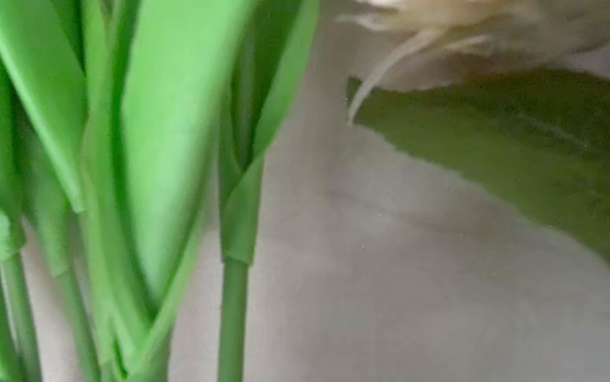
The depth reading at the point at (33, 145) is 4.8in.
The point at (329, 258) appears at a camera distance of 4.9in.
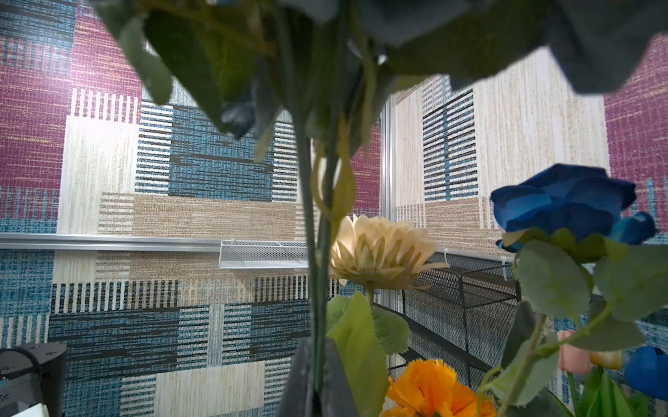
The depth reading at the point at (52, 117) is 21.2in.
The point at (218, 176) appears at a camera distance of 26.4in.
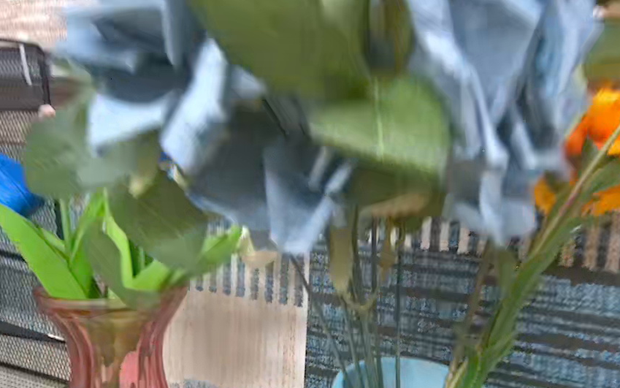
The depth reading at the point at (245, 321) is 18.0in.
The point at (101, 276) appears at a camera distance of 13.8in.
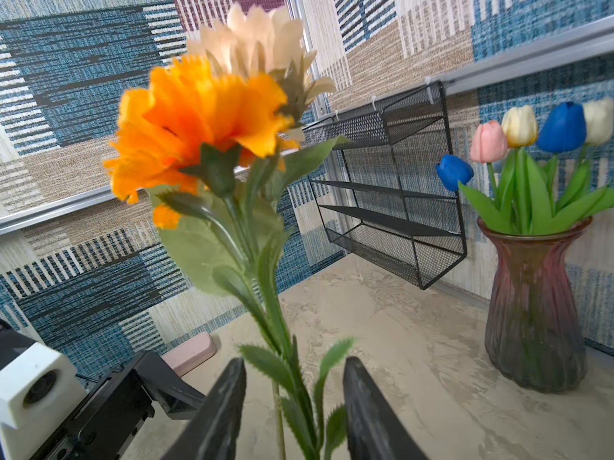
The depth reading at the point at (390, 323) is 21.0in.
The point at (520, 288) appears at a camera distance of 13.2in.
